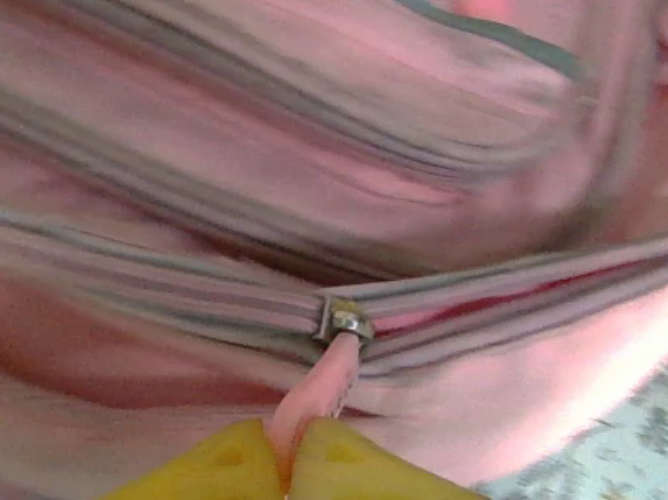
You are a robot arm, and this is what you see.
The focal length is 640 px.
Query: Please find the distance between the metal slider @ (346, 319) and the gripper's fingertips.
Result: 0.049 meters
